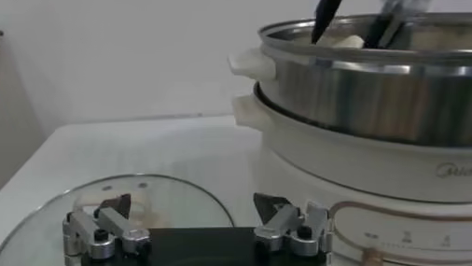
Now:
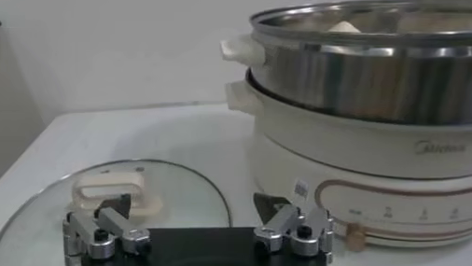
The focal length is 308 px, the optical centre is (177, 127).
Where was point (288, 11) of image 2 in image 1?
[298, 24]
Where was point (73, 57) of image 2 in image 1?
[75, 68]
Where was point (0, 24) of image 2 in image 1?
[2, 34]
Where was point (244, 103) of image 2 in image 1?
[253, 118]
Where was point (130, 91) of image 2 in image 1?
[132, 103]
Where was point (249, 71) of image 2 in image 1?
[257, 85]
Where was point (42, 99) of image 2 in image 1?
[43, 110]
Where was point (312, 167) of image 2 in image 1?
[325, 187]
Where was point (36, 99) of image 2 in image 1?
[37, 110]
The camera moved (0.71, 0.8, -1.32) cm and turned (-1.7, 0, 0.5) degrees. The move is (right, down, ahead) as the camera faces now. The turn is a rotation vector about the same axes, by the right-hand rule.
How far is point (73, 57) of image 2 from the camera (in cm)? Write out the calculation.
In image 1: (75, 68)
Lens distortion: small
With the camera's turn undone = (75, 68) rotated by (1.7, 0, -0.5) degrees = (74, 59)
Disparity in y = 59 - 57 = 2 px, too small to triangulate
Depth ≈ 67.8 cm
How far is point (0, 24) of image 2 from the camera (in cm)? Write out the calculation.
In image 1: (2, 34)
Lens distortion: small
With the camera's turn undone = (2, 34) rotated by (1.7, 0, -0.5) degrees = (0, 25)
Disparity in y = 25 - 24 = 1 px, too small to triangulate
Depth ≈ 65.1 cm
